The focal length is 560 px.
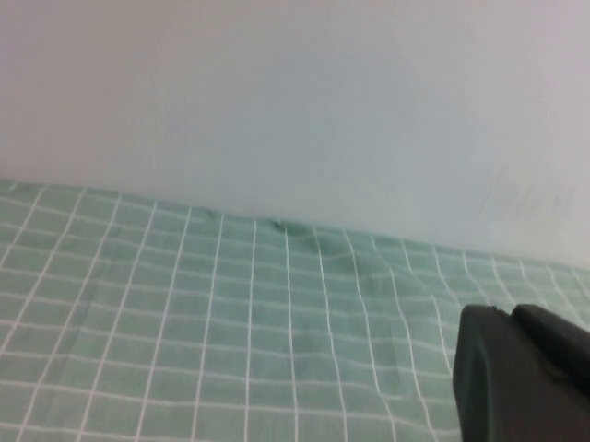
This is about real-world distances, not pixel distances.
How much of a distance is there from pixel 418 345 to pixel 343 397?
0.428ft

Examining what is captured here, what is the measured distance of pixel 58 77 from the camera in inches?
26.08

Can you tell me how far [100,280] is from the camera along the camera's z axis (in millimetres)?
639

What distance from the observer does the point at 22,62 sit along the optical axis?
65.0cm

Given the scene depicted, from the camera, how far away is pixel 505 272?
32.07 inches

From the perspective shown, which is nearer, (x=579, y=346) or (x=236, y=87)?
(x=579, y=346)

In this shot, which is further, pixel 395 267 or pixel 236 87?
pixel 395 267

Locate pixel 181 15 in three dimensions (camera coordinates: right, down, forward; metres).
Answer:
(-0.118, -0.232, 0.614)

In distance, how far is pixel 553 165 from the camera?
0.753m

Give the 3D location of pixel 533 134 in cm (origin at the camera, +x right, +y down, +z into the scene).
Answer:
(31.3, -11.9, 72.1)

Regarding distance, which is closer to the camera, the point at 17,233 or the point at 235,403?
the point at 235,403

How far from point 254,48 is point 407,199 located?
0.991 feet

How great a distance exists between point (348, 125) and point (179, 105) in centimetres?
21.0

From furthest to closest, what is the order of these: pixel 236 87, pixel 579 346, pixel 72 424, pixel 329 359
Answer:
1. pixel 236 87
2. pixel 329 359
3. pixel 72 424
4. pixel 579 346

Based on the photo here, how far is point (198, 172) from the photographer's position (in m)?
0.752

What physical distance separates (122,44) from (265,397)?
41.8 cm

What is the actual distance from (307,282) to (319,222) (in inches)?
5.11

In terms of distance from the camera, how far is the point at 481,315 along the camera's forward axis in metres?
0.109

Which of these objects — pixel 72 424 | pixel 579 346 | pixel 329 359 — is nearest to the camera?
pixel 579 346

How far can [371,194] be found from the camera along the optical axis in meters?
0.778

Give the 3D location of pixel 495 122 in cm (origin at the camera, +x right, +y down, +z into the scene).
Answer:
(25.9, -13.3, 70.7)

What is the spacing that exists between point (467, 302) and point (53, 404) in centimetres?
50.5

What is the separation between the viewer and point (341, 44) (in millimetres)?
636
